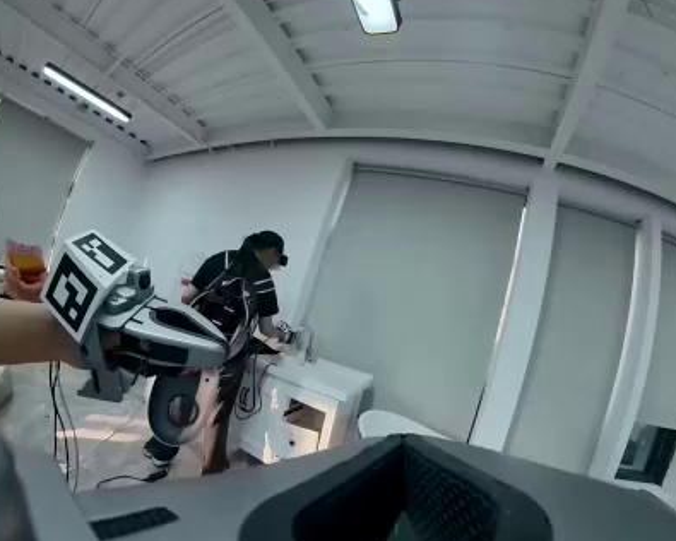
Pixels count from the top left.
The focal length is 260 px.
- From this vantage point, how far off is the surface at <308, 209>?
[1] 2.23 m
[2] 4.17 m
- 1
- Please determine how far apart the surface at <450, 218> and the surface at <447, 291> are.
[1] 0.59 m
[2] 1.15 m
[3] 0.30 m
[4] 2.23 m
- 1
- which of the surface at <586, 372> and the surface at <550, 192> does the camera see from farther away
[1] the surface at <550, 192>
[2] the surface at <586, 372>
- 1
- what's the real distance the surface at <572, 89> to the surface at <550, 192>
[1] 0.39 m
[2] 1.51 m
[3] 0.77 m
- 3
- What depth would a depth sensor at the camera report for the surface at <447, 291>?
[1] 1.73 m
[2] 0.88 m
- 1
